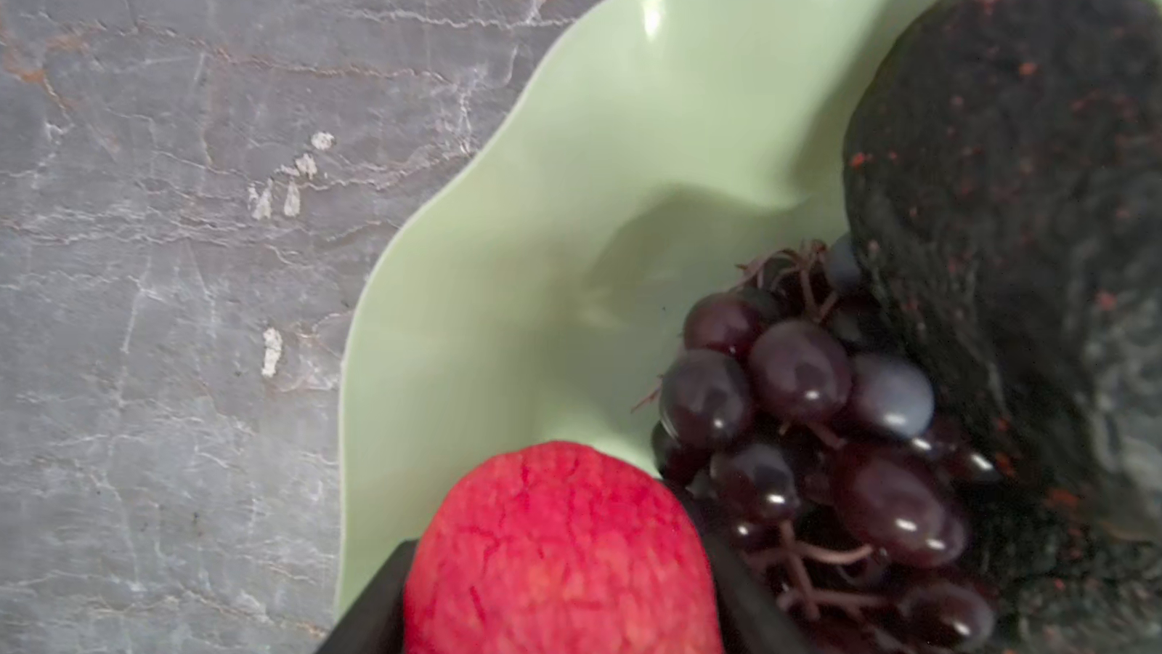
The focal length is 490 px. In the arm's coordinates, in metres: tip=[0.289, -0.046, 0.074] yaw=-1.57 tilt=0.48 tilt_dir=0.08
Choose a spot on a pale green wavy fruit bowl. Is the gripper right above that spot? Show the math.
Pale green wavy fruit bowl: at (661, 160)
Spot straight below the gripper: (544, 574)
Error right in the picture ≈ 0.027 m
Error up in the picture ≈ 0.081 m
Picture right, in the arm's axes = (cos(yaw), sin(yaw)) = (cos(-1.57), sin(-1.57)) = (0.001, -1.000)
Picture up, in the arm's axes = (-sin(yaw), cos(yaw)) = (1.000, 0.001)
Move = error right × picture right + error up × picture up = 0.027 × (0.001, -1.000) + 0.081 × (1.000, 0.001) = (0.081, -0.027) m
Target = tip + move = (0.289, -0.046) + (0.081, -0.027) = (0.370, -0.073) m
Length of the move = √(0.081² + (-0.027)²) = 0.085 m
Lined up (within 0.02 m)? 0.085 ≥ 0.02, so no
